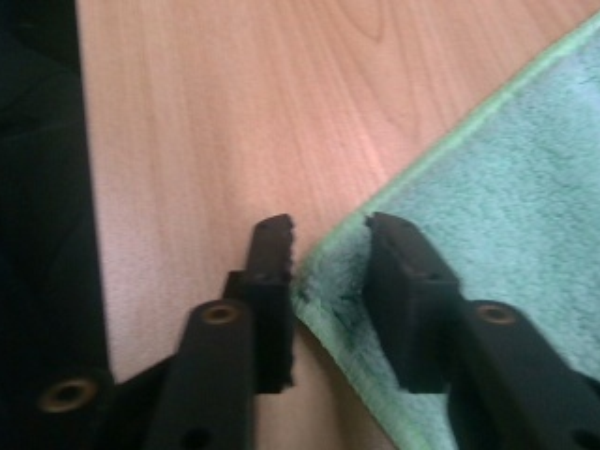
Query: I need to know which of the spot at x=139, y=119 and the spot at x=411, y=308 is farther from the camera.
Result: The spot at x=139, y=119
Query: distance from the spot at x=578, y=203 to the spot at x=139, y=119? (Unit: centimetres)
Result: ~12.6 cm
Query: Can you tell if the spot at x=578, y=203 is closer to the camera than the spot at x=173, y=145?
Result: Yes
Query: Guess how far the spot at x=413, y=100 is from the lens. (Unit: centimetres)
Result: ~13.2 cm
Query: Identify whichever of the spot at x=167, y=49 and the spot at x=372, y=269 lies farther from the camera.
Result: The spot at x=167, y=49
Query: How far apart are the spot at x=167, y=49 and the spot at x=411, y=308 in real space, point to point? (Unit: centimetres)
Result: ~12.0 cm
